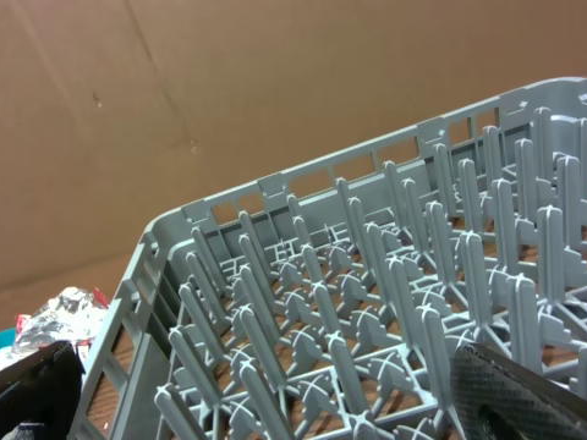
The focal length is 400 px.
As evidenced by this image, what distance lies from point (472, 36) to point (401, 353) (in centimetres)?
45.0

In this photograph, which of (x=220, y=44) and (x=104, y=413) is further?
(x=220, y=44)

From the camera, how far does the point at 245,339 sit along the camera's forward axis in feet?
1.226

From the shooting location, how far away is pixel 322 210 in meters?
0.461

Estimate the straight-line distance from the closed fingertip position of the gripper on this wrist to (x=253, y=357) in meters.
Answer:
0.239

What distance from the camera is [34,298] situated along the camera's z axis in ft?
2.247

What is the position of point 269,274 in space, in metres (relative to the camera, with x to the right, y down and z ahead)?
(-0.027, 0.060, 0.437)

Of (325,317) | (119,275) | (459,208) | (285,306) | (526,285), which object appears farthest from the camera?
(119,275)

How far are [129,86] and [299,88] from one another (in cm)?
23.9

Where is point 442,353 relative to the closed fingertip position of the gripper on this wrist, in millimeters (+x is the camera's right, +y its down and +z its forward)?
(93, 43, 142)

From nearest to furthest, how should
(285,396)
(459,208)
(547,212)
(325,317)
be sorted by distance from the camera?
(547,212) < (285,396) < (325,317) < (459,208)

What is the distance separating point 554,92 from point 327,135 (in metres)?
0.271

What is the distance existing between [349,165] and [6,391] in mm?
550

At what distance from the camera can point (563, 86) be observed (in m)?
0.428

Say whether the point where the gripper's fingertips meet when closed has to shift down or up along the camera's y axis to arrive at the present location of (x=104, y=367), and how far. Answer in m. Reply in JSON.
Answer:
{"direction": "down", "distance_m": 0.067}

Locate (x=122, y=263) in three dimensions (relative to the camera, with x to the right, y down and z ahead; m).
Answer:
(-0.293, 0.075, 0.660)

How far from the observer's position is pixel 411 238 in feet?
1.392

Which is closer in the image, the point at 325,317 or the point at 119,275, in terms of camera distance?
the point at 325,317

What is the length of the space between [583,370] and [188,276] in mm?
340

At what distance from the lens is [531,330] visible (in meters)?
0.232

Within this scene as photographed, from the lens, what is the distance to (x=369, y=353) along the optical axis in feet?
1.019

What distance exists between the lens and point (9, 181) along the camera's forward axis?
59.2cm

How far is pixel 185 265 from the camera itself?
1.460ft

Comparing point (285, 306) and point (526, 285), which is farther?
point (285, 306)

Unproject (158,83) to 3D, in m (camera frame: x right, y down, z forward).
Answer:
(-0.190, -0.191, 0.542)

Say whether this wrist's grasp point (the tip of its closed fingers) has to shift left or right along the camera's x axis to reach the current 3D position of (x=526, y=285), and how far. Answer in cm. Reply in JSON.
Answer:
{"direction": "right", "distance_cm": 12.8}

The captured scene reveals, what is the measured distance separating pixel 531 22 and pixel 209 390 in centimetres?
59.0
